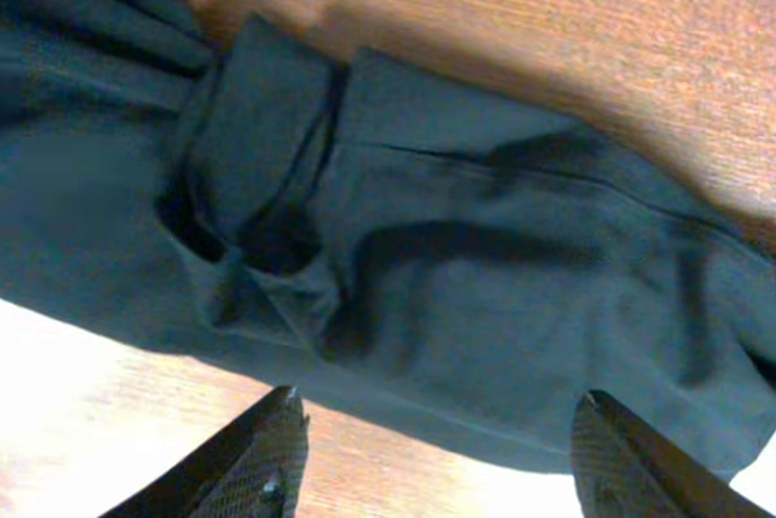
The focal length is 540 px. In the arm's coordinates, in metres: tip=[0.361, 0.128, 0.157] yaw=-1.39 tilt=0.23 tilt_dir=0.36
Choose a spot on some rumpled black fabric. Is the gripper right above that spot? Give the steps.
Rumpled black fabric: pixel (411, 239)
Where the gripper would land: (451, 238)
Gap right in the image ~ -0.017 m
Gap up in the image ~ -0.001 m
Image right, in the arm's axes = (cos(yaw), sin(yaw)) = (cos(-1.39), sin(-1.39)) = (0.180, -0.984)
Image up, in the arm's axes = (-sin(yaw), cos(yaw)) = (0.984, 0.180)
Move = gap right * image right + gap up * image up = -0.017 * (0.180, -0.984) + (-0.001) * (0.984, 0.180) = (-0.004, 0.017) m
New position = tip + move = (0.361, 0.128) + (-0.004, 0.017) = (0.357, 0.145) m
Length of the move = sqrt((-0.004)**2 + 0.017**2) = 0.017 m
Lined up (within 0.02 m)? 0.017 < 0.02, so yes
